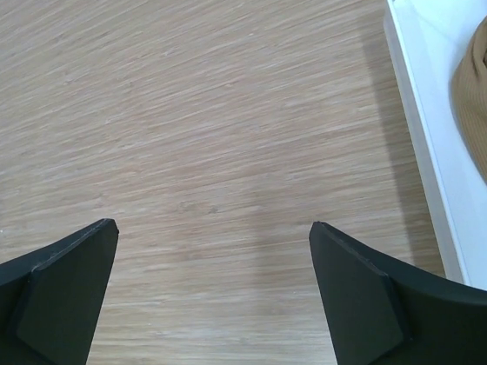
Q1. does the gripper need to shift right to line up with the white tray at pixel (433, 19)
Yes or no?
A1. Yes.

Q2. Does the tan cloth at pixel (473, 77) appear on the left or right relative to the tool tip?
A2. The tan cloth at pixel (473, 77) is positioned to the gripper's right.

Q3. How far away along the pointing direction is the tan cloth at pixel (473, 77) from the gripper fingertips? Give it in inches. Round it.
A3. The approach depth from the fingertips to the tan cloth at pixel (473, 77) is about 5 in.

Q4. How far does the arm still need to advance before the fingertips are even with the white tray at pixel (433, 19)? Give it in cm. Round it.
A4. The remaining forward travel before the fingers are even with the white tray at pixel (433, 19) is 17 cm.

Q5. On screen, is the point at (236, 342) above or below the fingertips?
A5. In the picture, the point at (236, 342) is below the fingertips.

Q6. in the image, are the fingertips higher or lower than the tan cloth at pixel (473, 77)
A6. The fingertips are lower in the image.

